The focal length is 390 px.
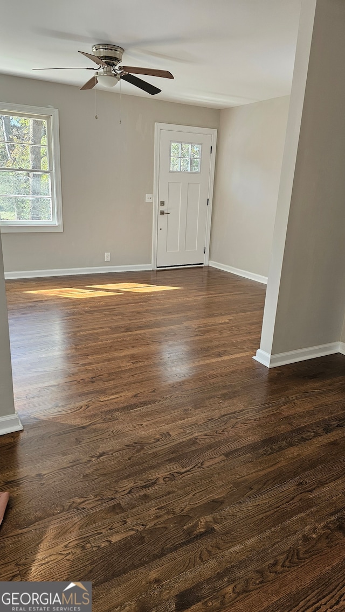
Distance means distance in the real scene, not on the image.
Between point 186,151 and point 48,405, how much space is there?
202 inches

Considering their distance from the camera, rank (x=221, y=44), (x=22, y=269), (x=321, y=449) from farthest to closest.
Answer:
(x=22, y=269)
(x=221, y=44)
(x=321, y=449)

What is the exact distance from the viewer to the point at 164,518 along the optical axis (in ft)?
5.54

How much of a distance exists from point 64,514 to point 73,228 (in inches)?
184

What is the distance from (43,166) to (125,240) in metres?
1.60

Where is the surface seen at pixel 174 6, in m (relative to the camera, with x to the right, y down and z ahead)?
(0.01, -2.14, 2.79)

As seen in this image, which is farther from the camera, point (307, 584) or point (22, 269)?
point (22, 269)

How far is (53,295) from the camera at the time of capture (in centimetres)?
485

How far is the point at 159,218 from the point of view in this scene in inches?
252

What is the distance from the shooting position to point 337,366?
3.29m

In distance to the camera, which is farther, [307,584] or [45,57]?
[45,57]

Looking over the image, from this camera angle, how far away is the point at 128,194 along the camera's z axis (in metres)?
6.06

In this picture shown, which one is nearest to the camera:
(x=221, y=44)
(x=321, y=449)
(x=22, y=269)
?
(x=321, y=449)

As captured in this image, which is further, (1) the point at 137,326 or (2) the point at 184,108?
(2) the point at 184,108

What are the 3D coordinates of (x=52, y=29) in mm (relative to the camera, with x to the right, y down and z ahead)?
(-1015, -2330, 3289)

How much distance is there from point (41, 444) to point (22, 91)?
184 inches

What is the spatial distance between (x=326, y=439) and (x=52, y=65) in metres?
4.65

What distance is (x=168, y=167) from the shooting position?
6.28m

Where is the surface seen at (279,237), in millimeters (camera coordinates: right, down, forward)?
(810, -518, 2955)

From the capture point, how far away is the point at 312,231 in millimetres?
3033

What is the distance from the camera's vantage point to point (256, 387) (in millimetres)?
2852

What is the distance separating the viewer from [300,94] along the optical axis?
2.68 metres

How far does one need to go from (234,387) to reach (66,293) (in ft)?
9.50
